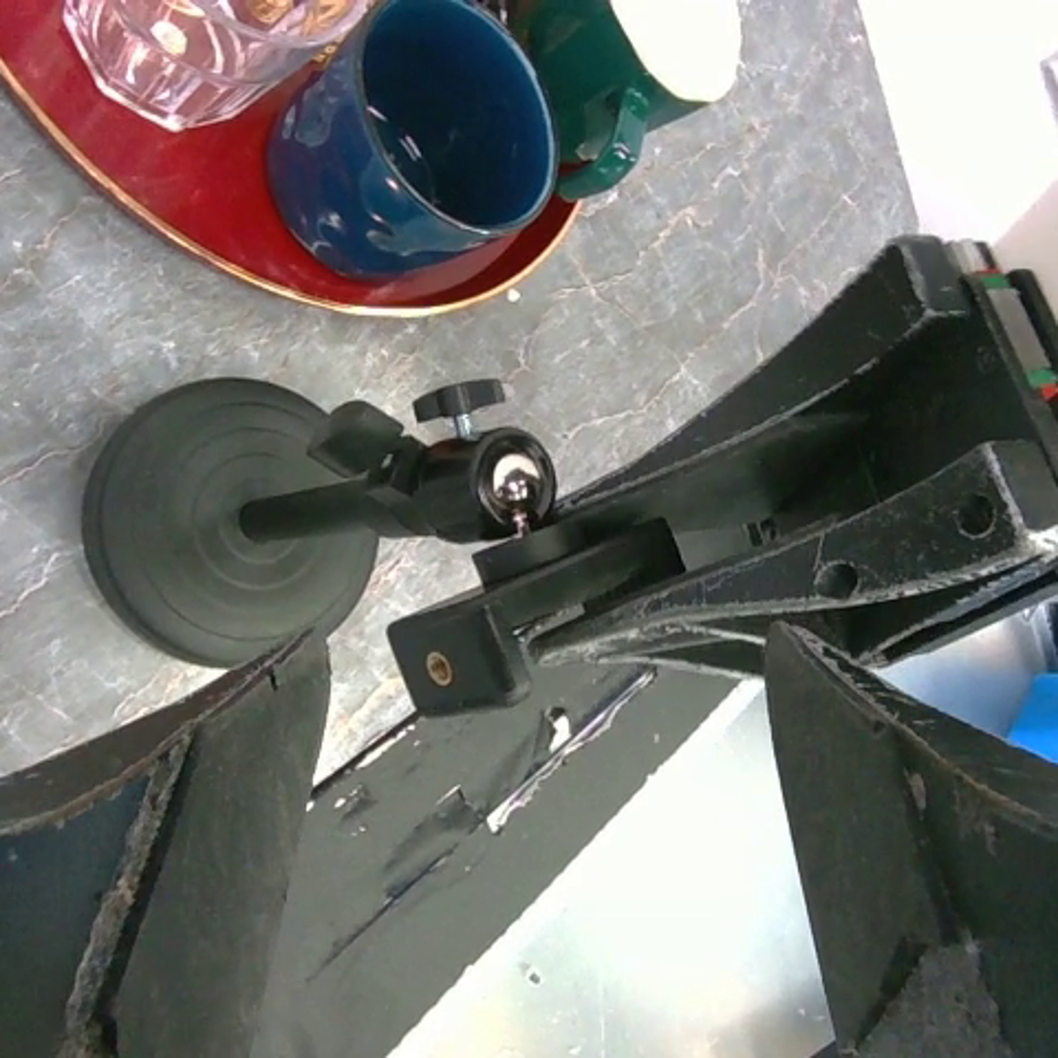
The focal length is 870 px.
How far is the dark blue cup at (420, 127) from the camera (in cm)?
34.0
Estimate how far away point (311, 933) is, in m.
0.347
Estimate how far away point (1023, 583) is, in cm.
17.4
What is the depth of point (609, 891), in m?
0.455
